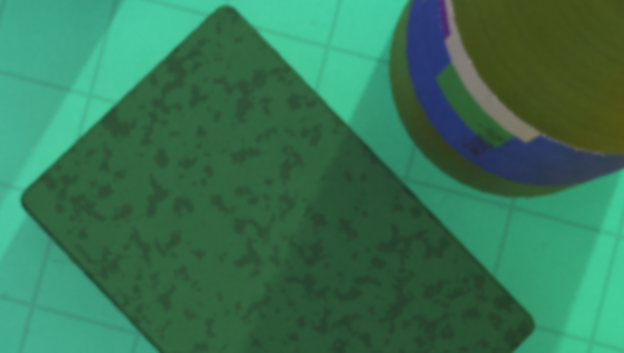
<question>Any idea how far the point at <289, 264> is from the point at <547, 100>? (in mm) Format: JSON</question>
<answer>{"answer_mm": 117}</answer>
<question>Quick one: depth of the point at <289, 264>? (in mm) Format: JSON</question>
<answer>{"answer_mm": 428}</answer>
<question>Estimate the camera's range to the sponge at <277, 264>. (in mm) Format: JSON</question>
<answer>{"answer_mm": 428}</answer>
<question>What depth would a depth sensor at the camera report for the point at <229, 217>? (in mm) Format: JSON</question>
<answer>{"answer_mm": 428}</answer>
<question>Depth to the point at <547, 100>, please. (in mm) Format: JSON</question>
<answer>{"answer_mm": 323}</answer>
